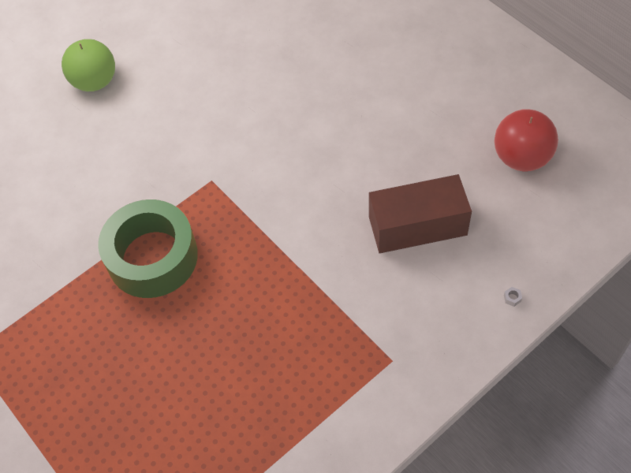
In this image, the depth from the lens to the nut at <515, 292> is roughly 43.0 inches.
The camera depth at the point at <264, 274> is 44.5 inches.
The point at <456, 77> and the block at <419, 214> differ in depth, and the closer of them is the block at <419, 214>.
